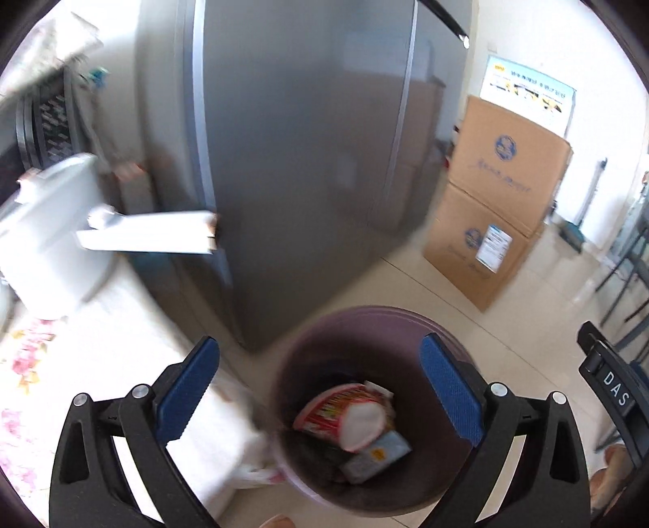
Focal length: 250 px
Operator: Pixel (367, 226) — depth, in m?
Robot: approx. 0.59 m
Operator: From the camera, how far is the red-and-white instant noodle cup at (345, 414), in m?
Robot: approx. 0.36 m
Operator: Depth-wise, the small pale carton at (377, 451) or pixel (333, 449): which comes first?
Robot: the small pale carton at (377, 451)
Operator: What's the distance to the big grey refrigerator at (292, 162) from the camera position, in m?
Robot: approx. 0.32 m
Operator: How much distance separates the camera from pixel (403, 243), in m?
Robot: approx. 0.89 m
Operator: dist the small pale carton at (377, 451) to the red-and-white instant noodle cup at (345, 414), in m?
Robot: approx. 0.10 m
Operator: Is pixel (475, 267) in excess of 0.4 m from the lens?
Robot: yes
